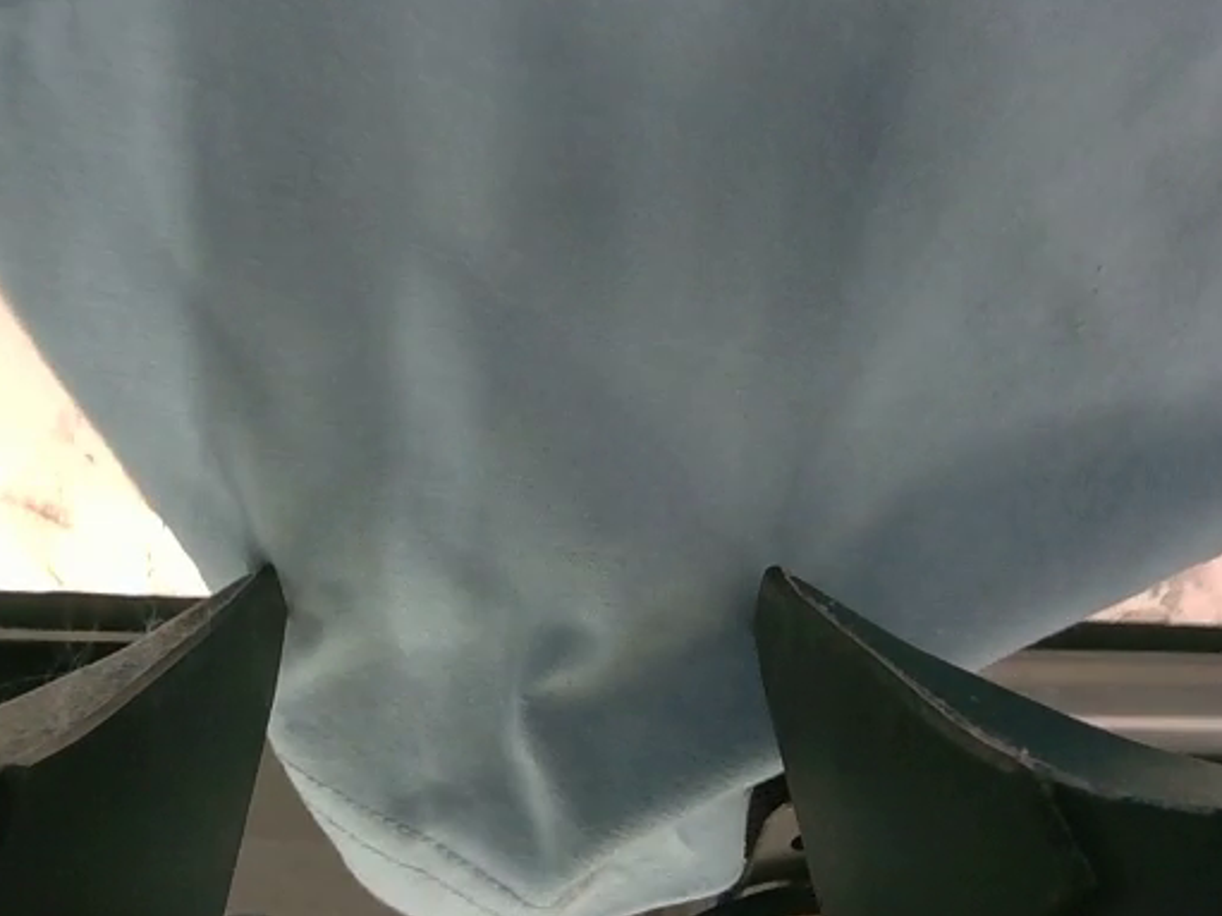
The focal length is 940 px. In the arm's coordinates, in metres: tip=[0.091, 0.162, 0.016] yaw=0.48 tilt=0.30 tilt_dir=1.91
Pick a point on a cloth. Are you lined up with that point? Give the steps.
Cloth: pixel (529, 269)
Going straight down, the gripper lands at: (516, 596)
Error right in the image ≈ 0.003 m
Error up in the image ≈ 0.053 m
Image right, in the arm's axes = (cos(yaw), sin(yaw)) = (cos(0.48), sin(0.48)) = (0.887, 0.462)
Image up, in the arm's axes = (-sin(yaw), cos(yaw)) = (-0.462, 0.887)
Move = error right * image right + error up * image up = 0.003 * (0.887, 0.462) + 0.053 * (-0.462, 0.887) = (-0.022, 0.048) m
New position = tip + move = (0.091, 0.162) + (-0.022, 0.048) = (0.069, 0.210) m
Length of the move = sqrt((-0.022)^2 + 0.048^2) = 0.053 m
Lined up (within 0.02 m)? 0.053 >= 0.02, so no
